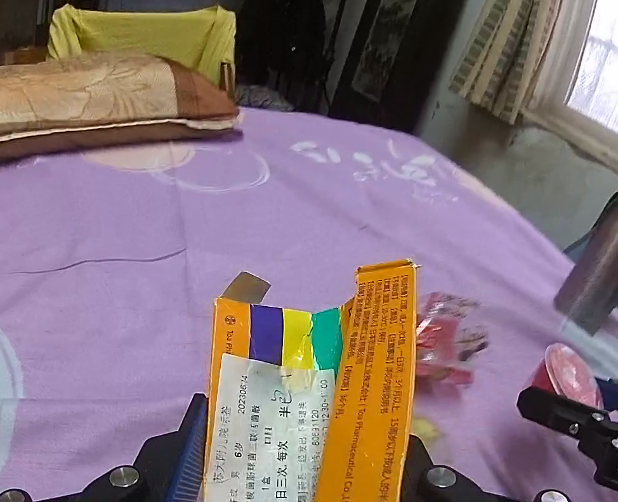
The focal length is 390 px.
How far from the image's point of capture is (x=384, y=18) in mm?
1768

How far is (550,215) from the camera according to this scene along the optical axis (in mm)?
1237

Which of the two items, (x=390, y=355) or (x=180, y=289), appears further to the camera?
(x=180, y=289)

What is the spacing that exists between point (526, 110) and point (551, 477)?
1470mm

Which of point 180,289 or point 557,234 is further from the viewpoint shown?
point 557,234

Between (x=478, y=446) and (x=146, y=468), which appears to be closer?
(x=146, y=468)

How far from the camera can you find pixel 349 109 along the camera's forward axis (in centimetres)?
206.3

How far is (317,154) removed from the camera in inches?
22.96

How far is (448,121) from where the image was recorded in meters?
1.713

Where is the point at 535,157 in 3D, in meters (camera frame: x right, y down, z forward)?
(0.863, -0.382, 1.288)

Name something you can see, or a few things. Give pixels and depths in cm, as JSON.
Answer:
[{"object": "purple cloth", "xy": [92, 292], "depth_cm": 24.1}, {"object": "torn orange cardboard box", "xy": [301, 457], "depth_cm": 9.8}, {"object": "yellow draped chair", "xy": [143, 38], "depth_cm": 98.1}, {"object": "steel bottle", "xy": [612, 254], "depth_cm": 32.9}]

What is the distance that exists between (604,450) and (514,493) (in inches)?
3.64

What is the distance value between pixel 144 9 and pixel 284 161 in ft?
15.399

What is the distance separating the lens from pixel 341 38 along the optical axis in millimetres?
2168

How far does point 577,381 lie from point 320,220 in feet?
0.938

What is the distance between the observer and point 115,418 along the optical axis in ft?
0.556

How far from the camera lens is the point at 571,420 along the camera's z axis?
0.484 ft

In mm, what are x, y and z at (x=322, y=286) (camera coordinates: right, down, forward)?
(10, 28, 310)
